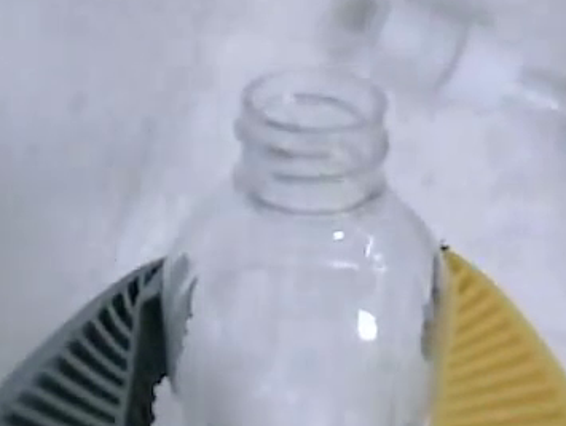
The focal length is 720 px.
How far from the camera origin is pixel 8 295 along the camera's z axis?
0.23 m

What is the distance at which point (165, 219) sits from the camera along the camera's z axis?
22.5 cm

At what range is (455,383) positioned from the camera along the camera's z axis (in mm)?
100

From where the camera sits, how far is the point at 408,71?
211 mm

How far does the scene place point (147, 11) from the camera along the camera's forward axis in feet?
0.67

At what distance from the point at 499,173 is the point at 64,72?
13.5 centimetres

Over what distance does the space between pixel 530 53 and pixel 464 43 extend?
24 mm

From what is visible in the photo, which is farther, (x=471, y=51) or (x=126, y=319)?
(x=471, y=51)

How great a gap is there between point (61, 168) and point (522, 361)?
0.16 metres

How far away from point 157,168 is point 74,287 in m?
0.05

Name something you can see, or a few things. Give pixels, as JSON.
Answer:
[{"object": "clear bottle", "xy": [308, 248]}]

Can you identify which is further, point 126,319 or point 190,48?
point 190,48

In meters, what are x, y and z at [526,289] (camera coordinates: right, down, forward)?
(0.079, 0.025, 0.236)

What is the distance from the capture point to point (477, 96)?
0.20 meters

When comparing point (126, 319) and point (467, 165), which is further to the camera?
point (467, 165)

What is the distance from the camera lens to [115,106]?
21.3 centimetres

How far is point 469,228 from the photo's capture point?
0.23 metres

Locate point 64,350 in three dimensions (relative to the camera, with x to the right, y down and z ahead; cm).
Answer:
(-3.1, 1.9, 10.3)
